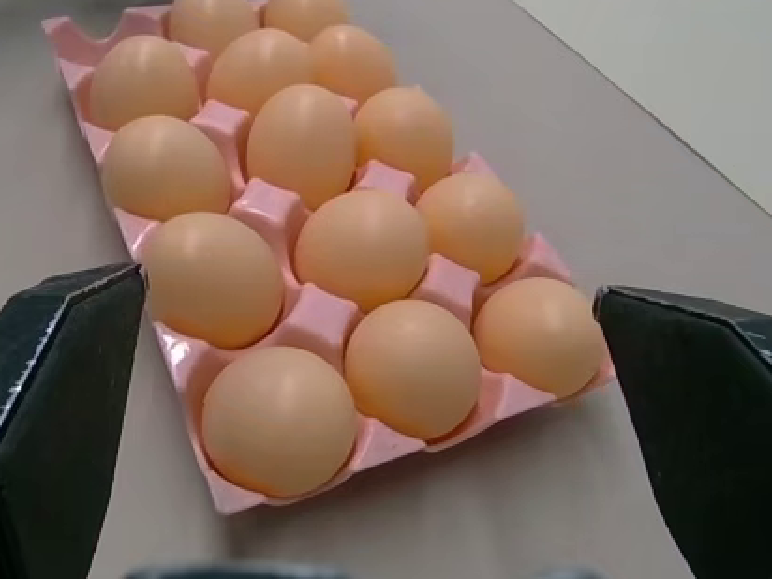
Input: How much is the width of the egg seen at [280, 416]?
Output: approximately 4.2 centimetres
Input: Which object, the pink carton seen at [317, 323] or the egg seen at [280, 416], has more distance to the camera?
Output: the pink carton
